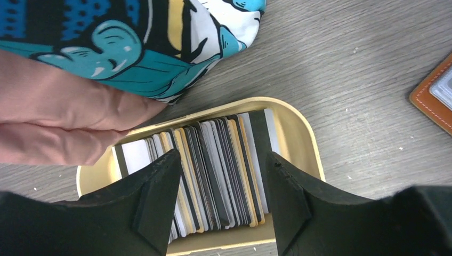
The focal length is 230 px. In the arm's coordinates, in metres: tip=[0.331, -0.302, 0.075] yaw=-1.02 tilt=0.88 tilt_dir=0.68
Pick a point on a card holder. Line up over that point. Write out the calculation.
Card holder: at (422, 98)
Where the gripper would land: (228, 152)
Offset right in the picture ≈ 0.144 m
Offset up in the picture ≈ 0.040 m
Picture right, in the arm's axes = (cos(yaw), sin(yaw)) = (cos(-1.02), sin(-1.02)) = (0.523, -0.852)
Picture up, in the arm's axes = (-sin(yaw), cos(yaw)) = (0.852, 0.523)
Move = offset right × picture right + offset up × picture up = 0.144 × (0.523, -0.852) + 0.040 × (0.852, 0.523) = (0.109, -0.102) m
Goal = tip + move = (0.331, -0.302) + (0.109, -0.102) = (0.440, -0.404) m
Distance to move = √(0.109² + (-0.102)²) = 0.149 m
Lined up to begin with (within 0.02 m)? 0.149 ≥ 0.02, so no
